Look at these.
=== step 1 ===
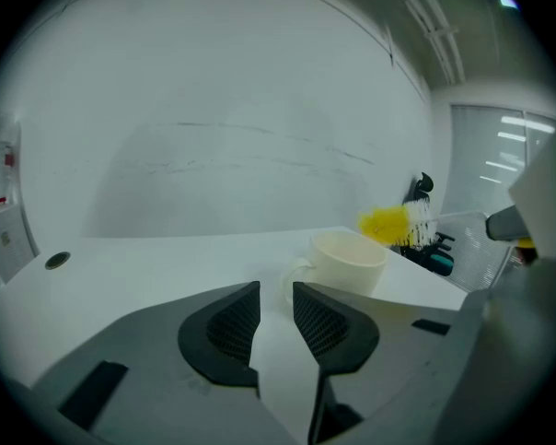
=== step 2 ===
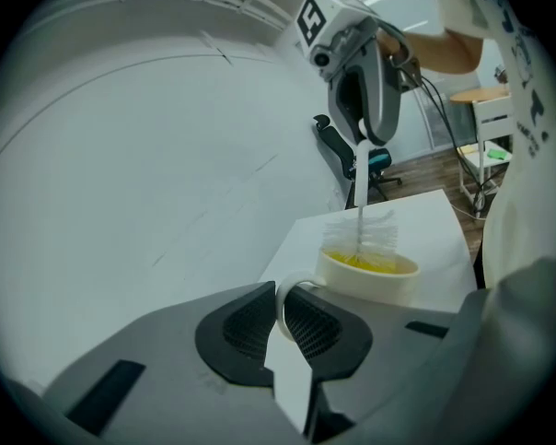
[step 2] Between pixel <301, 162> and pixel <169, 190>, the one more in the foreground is pixel <169, 190>.
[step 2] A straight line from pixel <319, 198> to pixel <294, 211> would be 0.409 meters long.
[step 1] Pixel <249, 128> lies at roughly 0.435 meters from the camera.
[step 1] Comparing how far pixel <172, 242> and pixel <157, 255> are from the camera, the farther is pixel <172, 242>.
